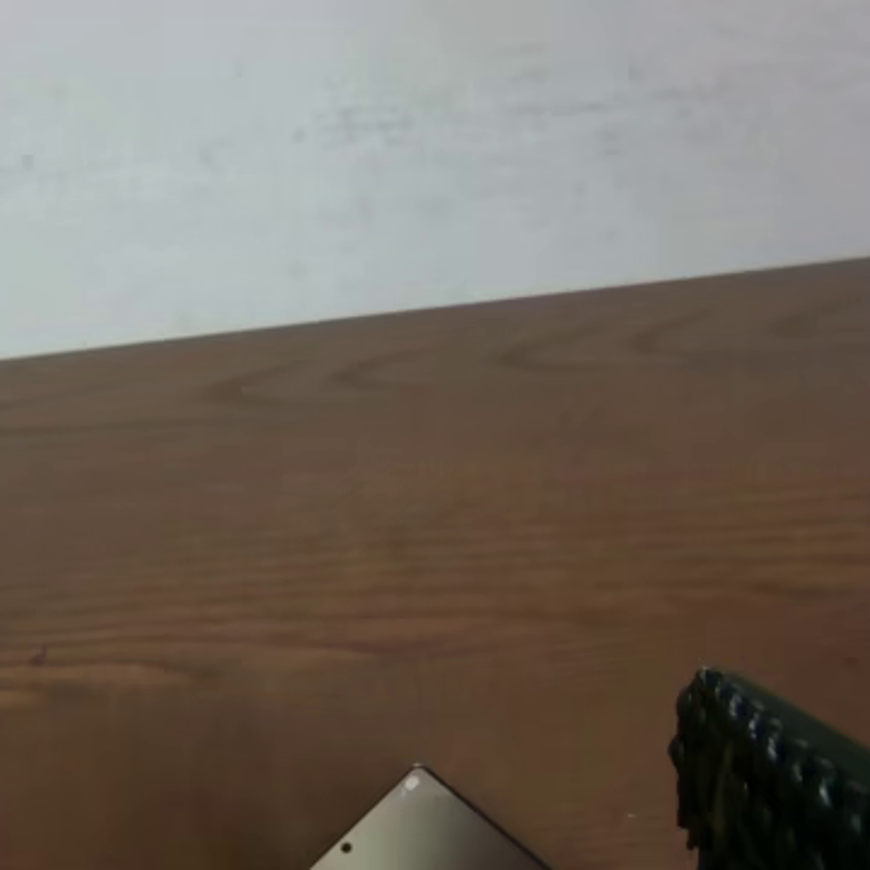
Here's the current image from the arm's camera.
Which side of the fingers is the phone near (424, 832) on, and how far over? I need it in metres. right by 0.031
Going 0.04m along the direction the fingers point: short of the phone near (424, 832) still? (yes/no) yes
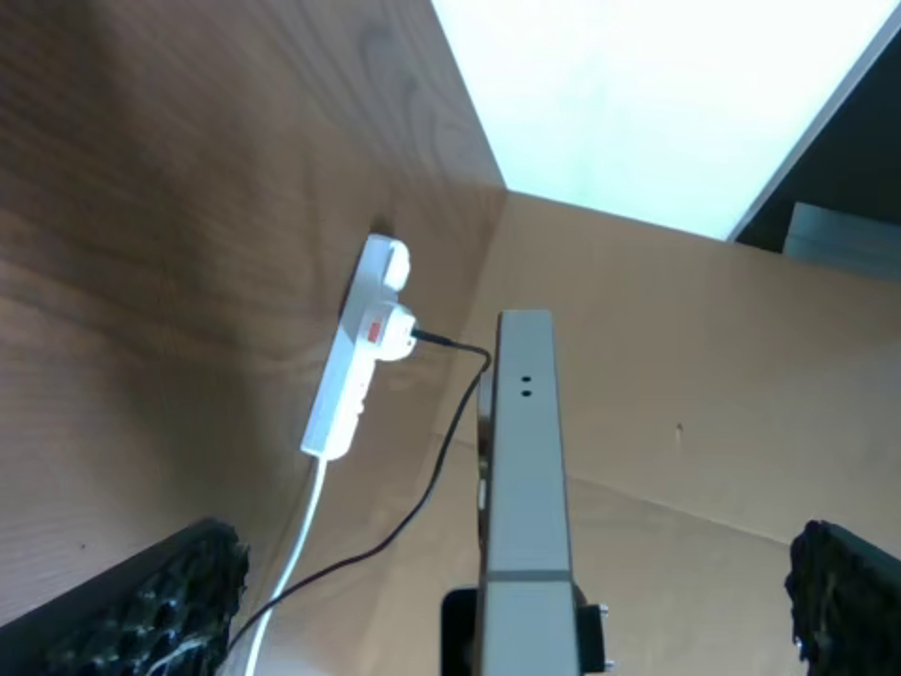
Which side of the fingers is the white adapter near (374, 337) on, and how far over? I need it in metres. left by 0.128
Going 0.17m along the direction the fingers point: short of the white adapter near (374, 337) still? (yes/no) yes
